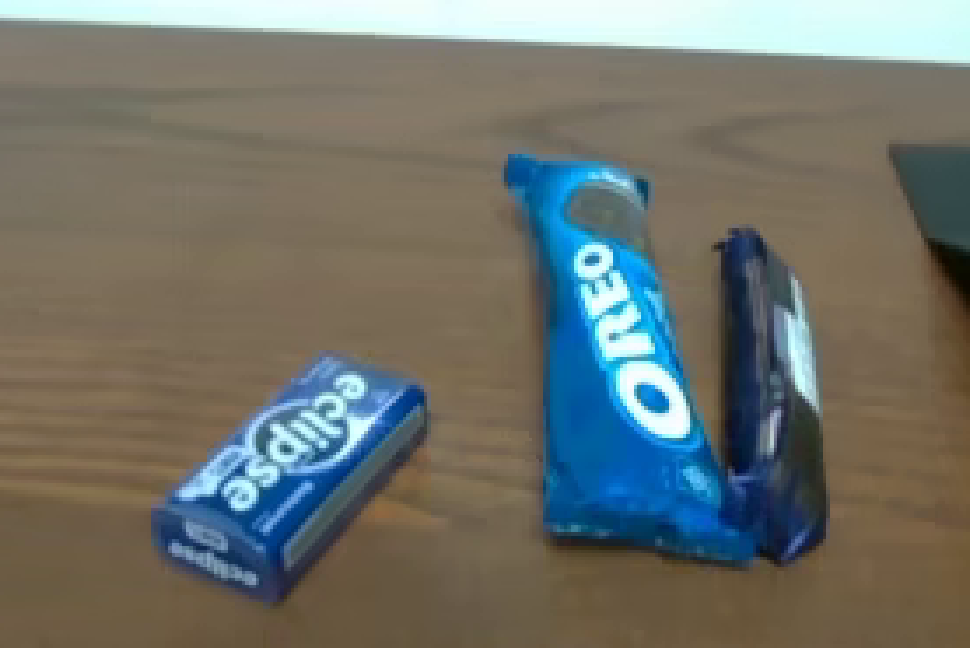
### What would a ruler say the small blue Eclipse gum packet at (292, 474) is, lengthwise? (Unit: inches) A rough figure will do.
3 in

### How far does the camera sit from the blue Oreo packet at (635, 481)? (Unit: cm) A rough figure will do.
30 cm

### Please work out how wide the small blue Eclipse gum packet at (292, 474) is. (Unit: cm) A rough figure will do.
4 cm

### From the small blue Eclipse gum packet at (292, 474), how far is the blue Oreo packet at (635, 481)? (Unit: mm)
92 mm

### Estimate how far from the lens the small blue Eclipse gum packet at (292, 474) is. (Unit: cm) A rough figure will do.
31 cm

